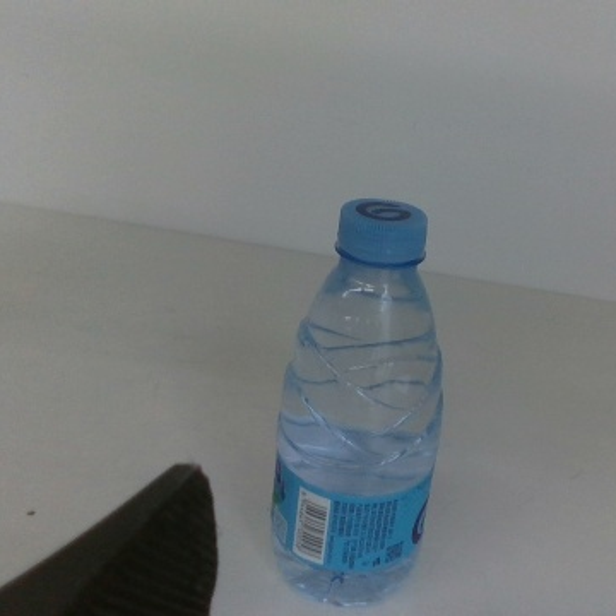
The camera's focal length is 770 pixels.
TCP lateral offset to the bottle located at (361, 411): 24 mm left
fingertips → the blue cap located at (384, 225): 161 mm
